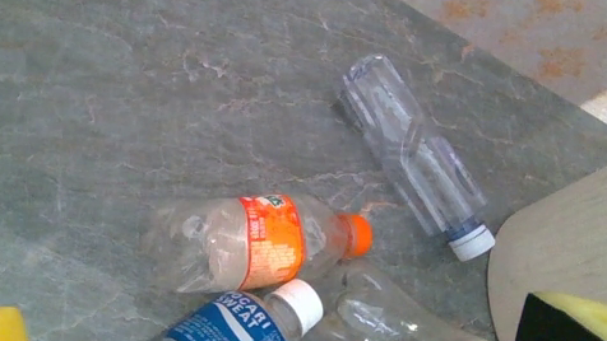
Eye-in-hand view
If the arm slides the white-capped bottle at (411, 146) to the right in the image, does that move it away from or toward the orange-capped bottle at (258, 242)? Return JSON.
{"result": "away from"}

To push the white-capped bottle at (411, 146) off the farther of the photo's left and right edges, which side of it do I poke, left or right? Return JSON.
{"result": "right"}

